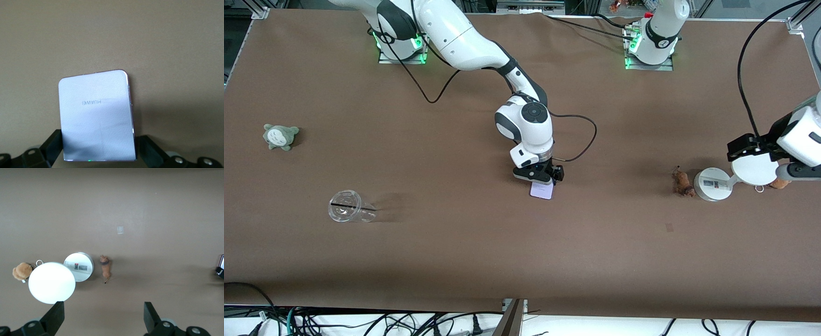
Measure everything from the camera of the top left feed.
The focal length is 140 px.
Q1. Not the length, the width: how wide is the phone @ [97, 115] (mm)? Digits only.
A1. 73

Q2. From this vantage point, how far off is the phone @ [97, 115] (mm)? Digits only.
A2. 131

